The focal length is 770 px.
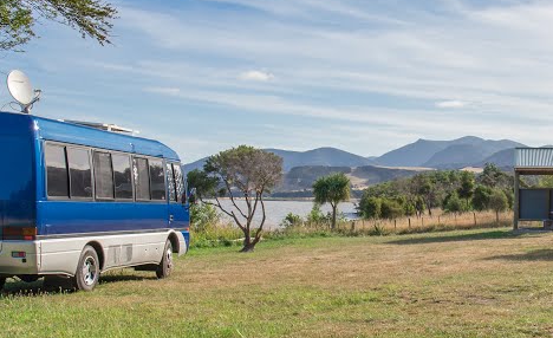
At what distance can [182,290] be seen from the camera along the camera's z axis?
14069 mm

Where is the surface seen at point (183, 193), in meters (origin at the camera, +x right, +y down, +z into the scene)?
(-2.17, 0.57, 18.54)

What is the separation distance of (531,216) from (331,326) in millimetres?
26935

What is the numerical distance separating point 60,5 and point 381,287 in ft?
22.0

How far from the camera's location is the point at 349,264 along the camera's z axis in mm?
19421

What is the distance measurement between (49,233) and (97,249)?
2061 millimetres

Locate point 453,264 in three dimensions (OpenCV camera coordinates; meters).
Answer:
(4.14, 2.23, 17.67)

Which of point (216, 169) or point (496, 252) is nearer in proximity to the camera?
point (496, 252)

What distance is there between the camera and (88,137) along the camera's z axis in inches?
571

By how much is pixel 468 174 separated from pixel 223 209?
29651 mm

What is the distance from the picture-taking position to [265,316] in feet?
32.0

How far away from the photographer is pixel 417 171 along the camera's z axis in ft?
246

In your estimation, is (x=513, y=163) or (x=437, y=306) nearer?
(x=437, y=306)

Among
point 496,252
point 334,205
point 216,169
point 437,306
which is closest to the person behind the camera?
point 437,306

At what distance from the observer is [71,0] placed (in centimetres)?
1009

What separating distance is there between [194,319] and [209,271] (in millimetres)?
9499

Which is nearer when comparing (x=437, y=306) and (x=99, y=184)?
(x=437, y=306)

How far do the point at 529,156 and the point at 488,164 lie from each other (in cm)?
3176

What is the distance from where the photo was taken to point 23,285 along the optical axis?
16.2 metres

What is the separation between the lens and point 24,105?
14.3m

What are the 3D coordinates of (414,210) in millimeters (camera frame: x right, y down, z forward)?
(8257, 2513, 45301)

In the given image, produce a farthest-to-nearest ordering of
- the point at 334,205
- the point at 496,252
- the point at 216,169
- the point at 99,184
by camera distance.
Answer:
the point at 334,205
the point at 216,169
the point at 496,252
the point at 99,184

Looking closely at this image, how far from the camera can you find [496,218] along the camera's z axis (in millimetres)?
37920
